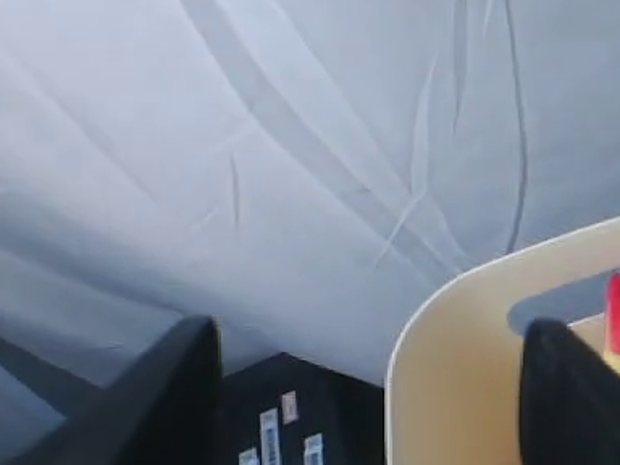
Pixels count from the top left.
Find the real distance, not the image one, between the pale wrinkled backdrop at column 335, row 52 and the spot at pixel column 491, row 286. Tell me briefly. Answer: roughly 170 mm
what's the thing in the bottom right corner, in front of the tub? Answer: It's a dark, blurry gripper finger.
With the spot at pixel column 491, row 286 as zero, what's the depth of the pale wrinkled backdrop at column 335, row 52? Answer in a sentence. Answer: The pale wrinkled backdrop at column 335, row 52 is farther by 96 mm.
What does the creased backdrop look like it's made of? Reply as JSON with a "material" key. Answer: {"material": "fabric"}
Give the depth of the spot at pixel column 565, row 136 relative to the camera. Tell me briefly. Answer: Looks like 488 mm.
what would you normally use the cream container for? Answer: It's normally used for holding or carrying loose items.
At what distance from the camera does the spot at pixel column 21, row 20 appear? Tell me briefly. Answer: 433 mm.
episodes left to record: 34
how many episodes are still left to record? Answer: 34 episodes
